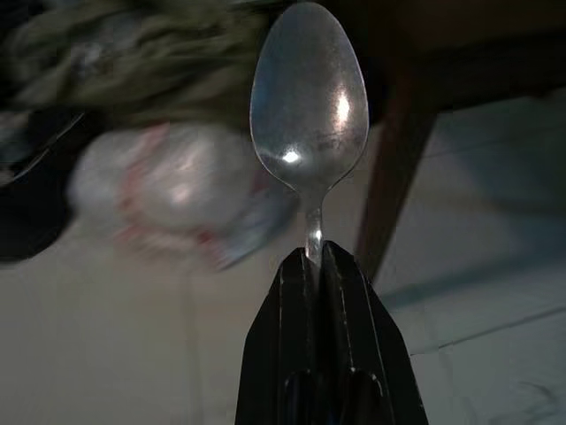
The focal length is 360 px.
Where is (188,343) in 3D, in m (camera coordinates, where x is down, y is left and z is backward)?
(0.311, 0.238, -0.849)

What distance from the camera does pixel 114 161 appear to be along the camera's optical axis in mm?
865

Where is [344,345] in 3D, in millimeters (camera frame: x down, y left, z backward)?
(26, -11, -70)

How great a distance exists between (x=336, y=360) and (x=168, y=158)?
80.9 cm

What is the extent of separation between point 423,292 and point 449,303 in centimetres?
6.5

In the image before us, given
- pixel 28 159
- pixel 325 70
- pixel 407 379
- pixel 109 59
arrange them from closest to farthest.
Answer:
pixel 407 379 → pixel 325 70 → pixel 109 59 → pixel 28 159

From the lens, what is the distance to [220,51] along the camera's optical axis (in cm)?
85.9

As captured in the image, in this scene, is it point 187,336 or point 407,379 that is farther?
point 187,336

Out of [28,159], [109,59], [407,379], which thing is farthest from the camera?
[28,159]

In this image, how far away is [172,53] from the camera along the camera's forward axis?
0.82 meters

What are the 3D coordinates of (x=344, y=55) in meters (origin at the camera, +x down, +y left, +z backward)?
(-0.054, -0.019, -0.123)

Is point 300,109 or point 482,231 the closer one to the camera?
point 300,109

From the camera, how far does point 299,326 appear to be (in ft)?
0.24

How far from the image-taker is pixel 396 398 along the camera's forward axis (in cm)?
6.3

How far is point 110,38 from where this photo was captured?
915 mm

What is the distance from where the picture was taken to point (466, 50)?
0.30 metres

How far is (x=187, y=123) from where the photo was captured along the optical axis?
0.88 metres

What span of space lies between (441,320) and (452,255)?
18.1 centimetres

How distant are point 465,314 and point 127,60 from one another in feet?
3.26

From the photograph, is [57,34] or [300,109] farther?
[57,34]

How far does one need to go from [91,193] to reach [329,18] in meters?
0.88

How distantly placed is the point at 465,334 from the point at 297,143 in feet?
2.90

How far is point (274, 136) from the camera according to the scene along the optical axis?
0.410 ft
